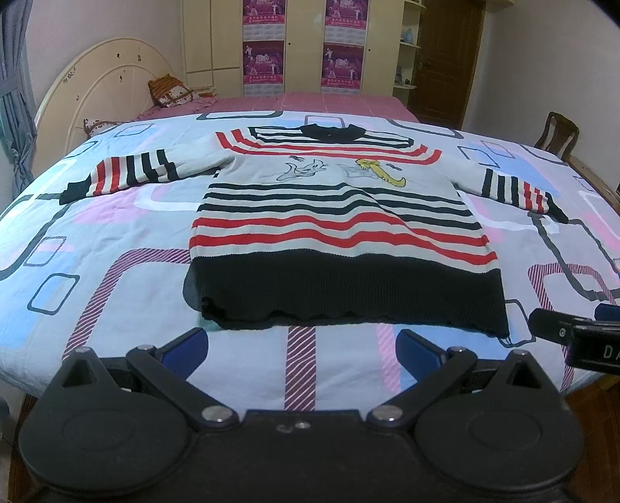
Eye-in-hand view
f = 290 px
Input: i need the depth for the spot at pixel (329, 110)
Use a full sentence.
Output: Seen from the camera, the spot at pixel (329, 110) lies at a depth of 1.56 m.
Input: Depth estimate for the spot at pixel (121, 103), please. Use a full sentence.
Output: The range from the camera to the spot at pixel (121, 103) is 1.21 m.
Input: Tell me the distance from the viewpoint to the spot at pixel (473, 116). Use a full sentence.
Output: In camera coordinates, the spot at pixel (473, 116) has a depth of 2.71 m.
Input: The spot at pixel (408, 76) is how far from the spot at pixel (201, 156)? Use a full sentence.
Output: Taking depth into account, the spot at pixel (201, 156) and the spot at pixel (408, 76) are 3.03 m apart.
